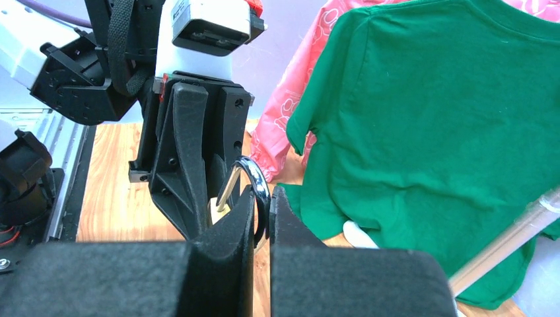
The surface at [257, 178] is at a depth of 132 millimeters.
Comparing how far the surface at [183, 244] and the surface at [514, 240] are from the camera, the nearer is the surface at [183, 244].
The photo places the surface at [331, 53] at a depth of 394 millimeters.
The surface at [427, 233] appears at a camera distance of 490 millimeters.
In this image, the depth of the surface at [42, 63] is roughly 247 millimeters.
The surface at [200, 62] appears at a camera distance of 196 millimeters.
The estimated distance from the surface at [331, 53] to the surface at [42, 63] is 323 millimeters.
